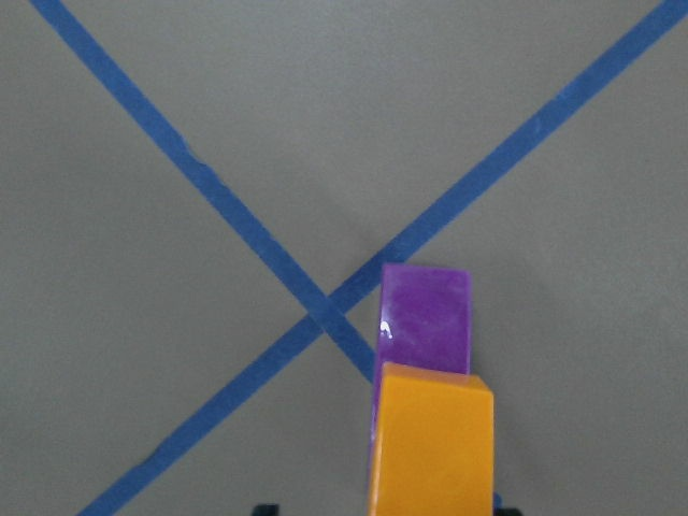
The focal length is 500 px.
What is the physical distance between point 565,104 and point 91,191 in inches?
7.59

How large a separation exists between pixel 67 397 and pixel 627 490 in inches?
8.97

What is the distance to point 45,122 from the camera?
0.208 metres

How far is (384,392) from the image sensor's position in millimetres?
144

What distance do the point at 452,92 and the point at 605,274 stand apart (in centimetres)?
9.1

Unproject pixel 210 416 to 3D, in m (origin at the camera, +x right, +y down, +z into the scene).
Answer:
(-0.055, 0.066, 0.204)

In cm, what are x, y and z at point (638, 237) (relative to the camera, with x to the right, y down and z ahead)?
(11.0, -0.7, 18.7)

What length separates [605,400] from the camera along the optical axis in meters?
0.189

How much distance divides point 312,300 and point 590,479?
127 millimetres

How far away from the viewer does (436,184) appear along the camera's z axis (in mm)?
194

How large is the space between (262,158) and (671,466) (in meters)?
0.197

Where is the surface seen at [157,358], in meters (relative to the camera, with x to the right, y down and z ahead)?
(-0.078, 0.042, 0.205)

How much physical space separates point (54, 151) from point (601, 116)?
0.220 m

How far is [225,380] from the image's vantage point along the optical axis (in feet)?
0.666

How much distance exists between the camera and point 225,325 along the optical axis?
7.97 inches

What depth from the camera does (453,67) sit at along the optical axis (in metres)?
0.192

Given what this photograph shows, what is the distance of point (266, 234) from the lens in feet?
0.657

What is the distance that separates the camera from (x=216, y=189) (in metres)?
0.202
